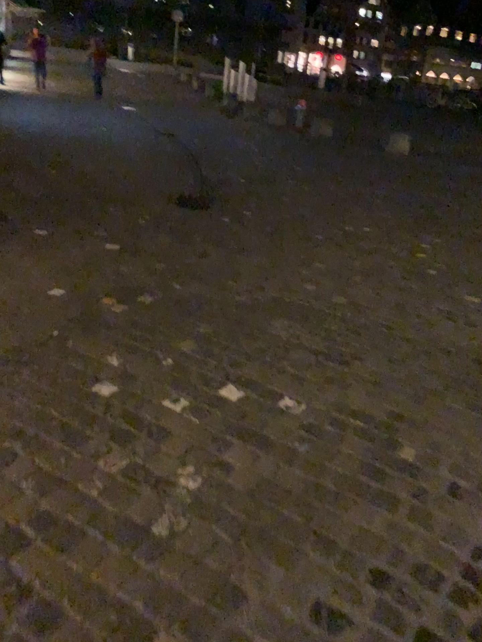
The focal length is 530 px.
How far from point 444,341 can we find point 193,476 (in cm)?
192

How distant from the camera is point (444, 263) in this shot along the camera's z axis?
4.62 m

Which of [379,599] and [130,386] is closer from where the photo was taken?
[379,599]

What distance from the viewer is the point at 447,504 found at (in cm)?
183

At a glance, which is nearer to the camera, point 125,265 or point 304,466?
point 304,466

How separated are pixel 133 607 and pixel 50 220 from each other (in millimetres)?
3862

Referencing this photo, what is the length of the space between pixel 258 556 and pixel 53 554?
571 mm

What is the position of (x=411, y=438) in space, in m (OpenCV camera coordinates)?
(0.70, 0.51, 2.17)

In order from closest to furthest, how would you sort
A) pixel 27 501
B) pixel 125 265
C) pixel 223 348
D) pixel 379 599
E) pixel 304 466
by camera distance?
pixel 379 599 < pixel 27 501 < pixel 304 466 < pixel 223 348 < pixel 125 265

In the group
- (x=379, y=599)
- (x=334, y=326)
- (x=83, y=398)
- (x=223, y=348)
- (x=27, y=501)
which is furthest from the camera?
(x=334, y=326)

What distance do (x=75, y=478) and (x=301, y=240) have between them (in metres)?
3.54

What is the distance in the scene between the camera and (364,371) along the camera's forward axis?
2666 millimetres

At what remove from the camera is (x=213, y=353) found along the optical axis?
8.68ft

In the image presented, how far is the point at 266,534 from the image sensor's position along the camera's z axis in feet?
5.28

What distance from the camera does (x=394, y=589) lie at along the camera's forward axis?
148 centimetres

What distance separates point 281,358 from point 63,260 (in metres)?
1.88

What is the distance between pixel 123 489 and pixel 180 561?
1.13 feet

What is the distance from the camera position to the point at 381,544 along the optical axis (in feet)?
5.35

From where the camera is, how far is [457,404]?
8.14 feet

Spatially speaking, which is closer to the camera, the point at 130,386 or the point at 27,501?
the point at 27,501

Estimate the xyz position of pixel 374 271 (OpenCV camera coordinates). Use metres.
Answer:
(1.06, -0.34, 4.23)

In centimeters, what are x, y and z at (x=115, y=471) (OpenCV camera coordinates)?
(-42, 53, 179)

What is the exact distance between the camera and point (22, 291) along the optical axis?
10.4ft
